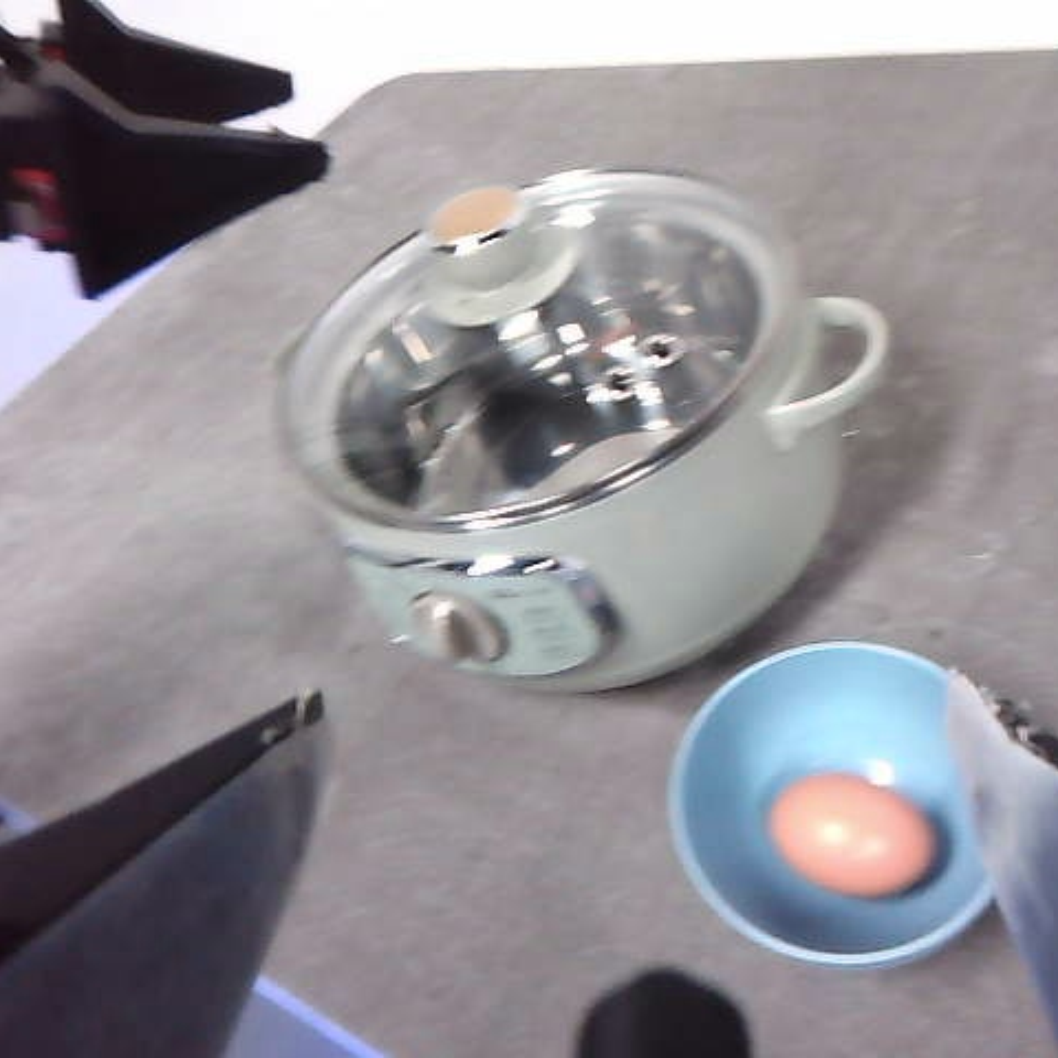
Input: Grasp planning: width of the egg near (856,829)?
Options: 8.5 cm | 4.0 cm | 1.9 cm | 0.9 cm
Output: 4.0 cm
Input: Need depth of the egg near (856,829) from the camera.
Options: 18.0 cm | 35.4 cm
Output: 35.4 cm
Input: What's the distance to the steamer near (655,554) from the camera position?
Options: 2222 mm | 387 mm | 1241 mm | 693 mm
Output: 387 mm
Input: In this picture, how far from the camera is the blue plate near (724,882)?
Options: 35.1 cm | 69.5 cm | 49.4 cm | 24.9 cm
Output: 35.1 cm
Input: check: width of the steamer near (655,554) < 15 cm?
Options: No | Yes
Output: No
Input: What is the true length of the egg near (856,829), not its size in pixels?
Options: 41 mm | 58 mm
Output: 58 mm
